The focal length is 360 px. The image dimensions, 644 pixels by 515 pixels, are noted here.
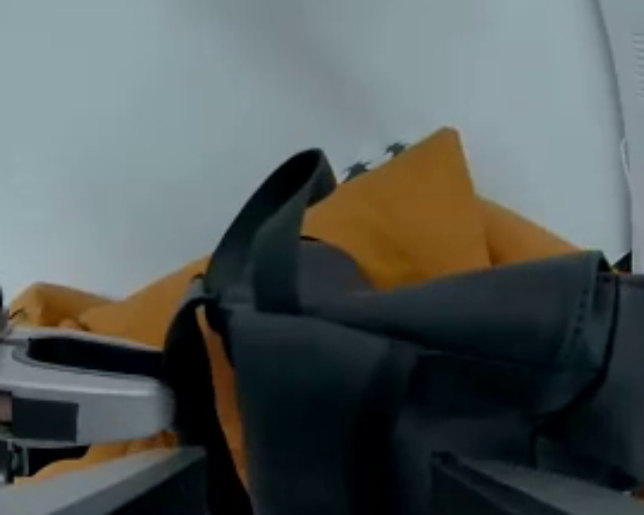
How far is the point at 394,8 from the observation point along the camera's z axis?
0.47 m

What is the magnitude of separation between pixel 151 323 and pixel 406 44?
53.2 cm

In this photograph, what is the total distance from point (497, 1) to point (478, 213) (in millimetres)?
373

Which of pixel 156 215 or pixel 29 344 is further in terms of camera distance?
pixel 156 215

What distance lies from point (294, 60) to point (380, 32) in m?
0.13

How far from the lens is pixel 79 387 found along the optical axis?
142 mm

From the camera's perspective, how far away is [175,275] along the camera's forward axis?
1.457ft

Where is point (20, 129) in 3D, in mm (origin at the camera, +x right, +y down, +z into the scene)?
(-452, -202, 440)

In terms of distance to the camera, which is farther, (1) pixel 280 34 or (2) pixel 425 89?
(2) pixel 425 89

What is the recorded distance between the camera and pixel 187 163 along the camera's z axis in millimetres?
518

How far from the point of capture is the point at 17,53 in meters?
0.40

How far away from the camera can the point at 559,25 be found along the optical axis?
514mm

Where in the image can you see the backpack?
(485,344)

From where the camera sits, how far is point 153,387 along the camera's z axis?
16.4cm

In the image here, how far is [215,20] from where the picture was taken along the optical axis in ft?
1.46

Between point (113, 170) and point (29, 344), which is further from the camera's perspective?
point (113, 170)

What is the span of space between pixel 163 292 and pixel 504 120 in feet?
1.98

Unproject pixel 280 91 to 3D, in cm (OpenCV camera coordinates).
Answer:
(-5.9, -24.0, 50.2)
